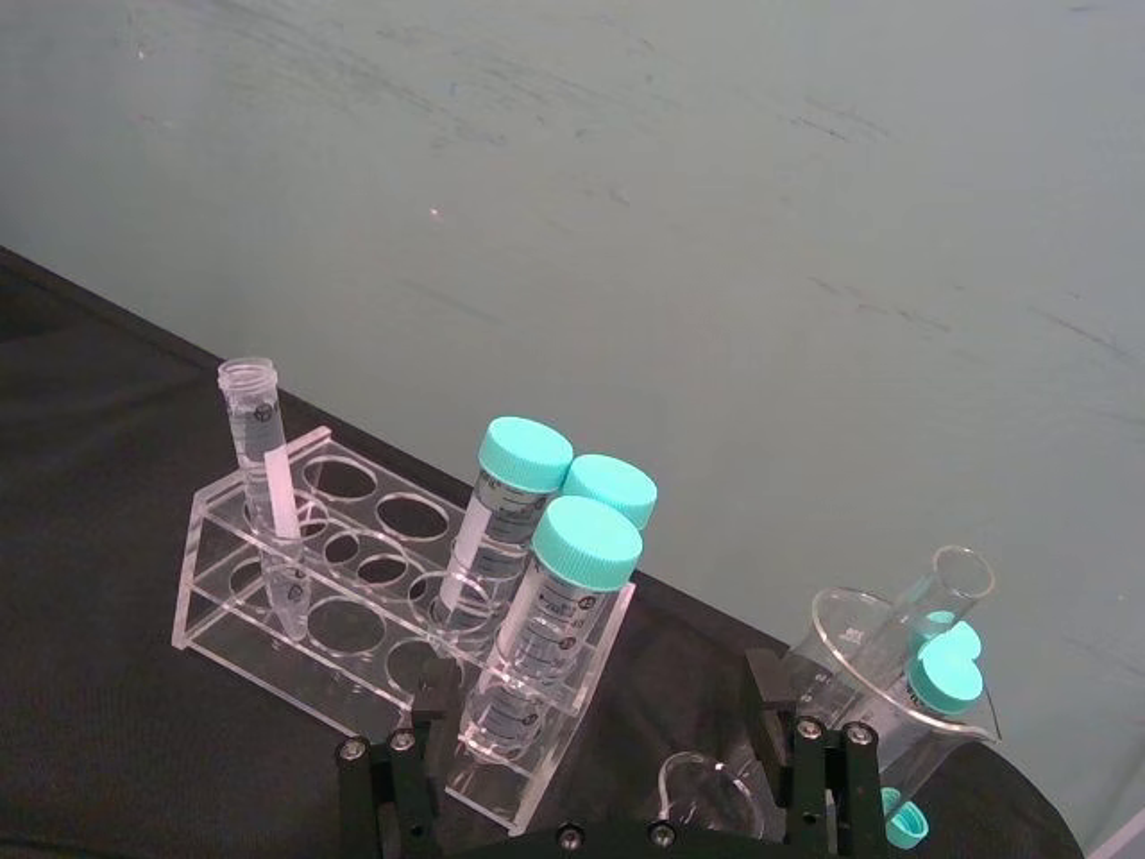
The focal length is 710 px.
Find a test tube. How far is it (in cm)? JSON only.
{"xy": [523, 455], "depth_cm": 24.5}
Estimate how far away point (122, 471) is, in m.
0.353
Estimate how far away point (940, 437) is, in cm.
67.5
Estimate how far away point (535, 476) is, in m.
0.246
